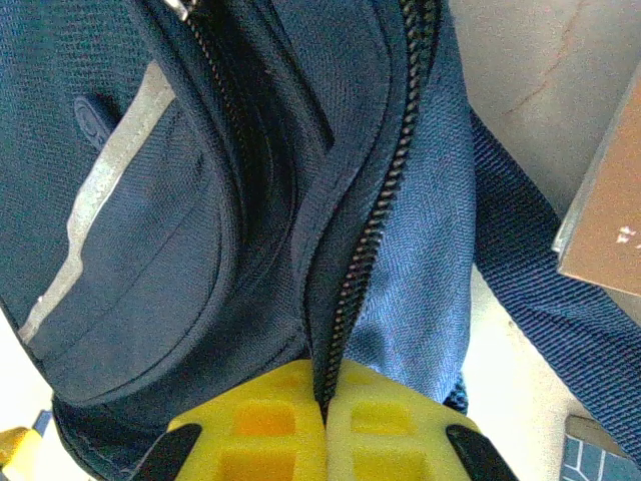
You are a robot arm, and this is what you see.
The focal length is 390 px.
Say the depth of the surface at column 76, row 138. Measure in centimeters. Somewhere near 14.8 cm.
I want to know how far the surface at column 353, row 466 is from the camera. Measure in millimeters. The camera is 54 mm from the surface at column 353, row 466.
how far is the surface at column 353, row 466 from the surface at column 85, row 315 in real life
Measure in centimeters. roughly 17.2 cm
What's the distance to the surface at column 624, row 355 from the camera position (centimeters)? Approximately 10.2 cm.
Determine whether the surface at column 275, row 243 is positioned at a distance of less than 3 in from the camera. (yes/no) no
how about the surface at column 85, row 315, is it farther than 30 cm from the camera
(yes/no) no
